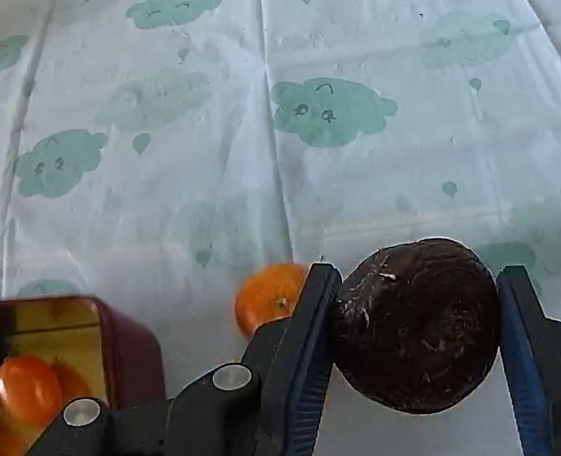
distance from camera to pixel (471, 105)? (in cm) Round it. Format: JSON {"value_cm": 25}
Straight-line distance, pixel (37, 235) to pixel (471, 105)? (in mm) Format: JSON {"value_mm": 250}
